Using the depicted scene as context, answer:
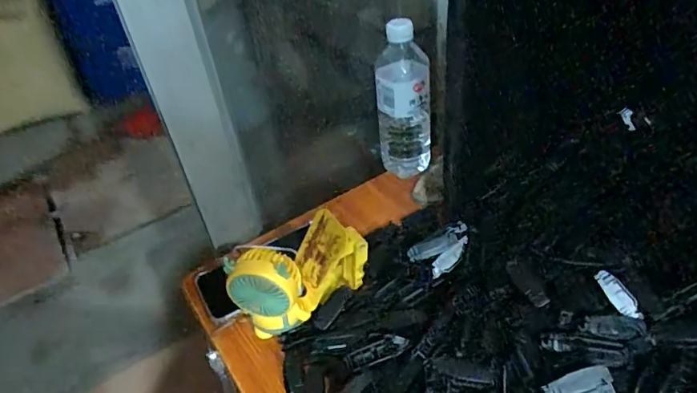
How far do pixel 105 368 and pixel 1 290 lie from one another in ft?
1.91

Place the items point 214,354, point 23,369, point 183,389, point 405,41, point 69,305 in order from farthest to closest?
point 69,305, point 23,369, point 183,389, point 405,41, point 214,354

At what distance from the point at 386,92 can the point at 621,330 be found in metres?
0.37

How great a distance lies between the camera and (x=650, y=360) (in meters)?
0.38

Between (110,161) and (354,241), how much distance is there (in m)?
1.52

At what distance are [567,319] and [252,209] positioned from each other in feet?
2.55

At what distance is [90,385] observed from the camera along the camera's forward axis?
1210mm

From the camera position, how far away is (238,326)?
511 millimetres

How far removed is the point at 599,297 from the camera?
408 mm

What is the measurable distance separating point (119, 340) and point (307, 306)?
1.06 m

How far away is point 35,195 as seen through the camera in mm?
1711

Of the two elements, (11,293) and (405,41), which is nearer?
(405,41)

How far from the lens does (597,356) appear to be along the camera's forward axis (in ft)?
1.20

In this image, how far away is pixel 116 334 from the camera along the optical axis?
134.0 centimetres

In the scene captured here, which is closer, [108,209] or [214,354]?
[214,354]

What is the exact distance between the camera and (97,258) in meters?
1.53

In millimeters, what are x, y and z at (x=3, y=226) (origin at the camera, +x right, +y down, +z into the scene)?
(-1184, 103, 1664)

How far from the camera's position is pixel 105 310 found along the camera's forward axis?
1413mm

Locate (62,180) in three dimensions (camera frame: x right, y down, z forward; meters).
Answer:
(-1.018, -0.056, 1.722)

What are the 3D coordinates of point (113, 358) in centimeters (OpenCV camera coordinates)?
(-61.2, 42.2, 126.1)

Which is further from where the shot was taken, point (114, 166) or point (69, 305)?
point (114, 166)

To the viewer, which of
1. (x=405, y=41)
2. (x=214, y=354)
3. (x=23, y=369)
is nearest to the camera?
(x=214, y=354)

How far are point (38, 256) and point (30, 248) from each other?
0.07m
